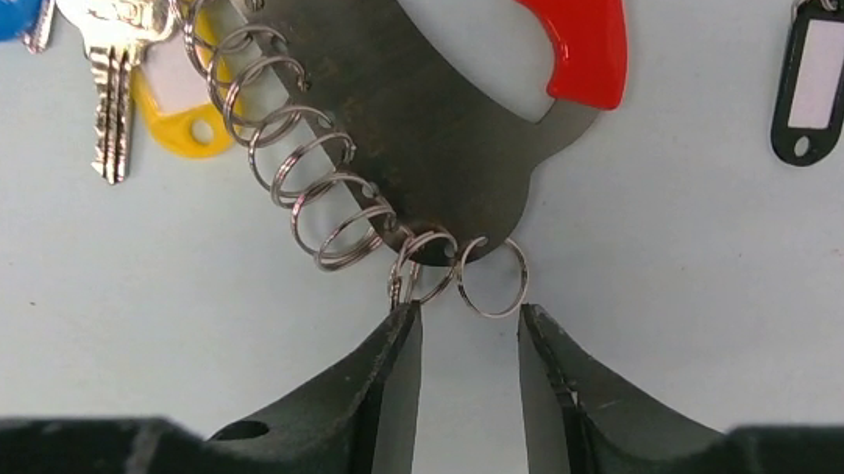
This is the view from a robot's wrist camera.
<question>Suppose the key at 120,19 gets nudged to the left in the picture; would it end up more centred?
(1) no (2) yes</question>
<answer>1</answer>
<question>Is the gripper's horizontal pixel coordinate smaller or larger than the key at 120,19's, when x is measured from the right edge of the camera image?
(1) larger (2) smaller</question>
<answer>2</answer>
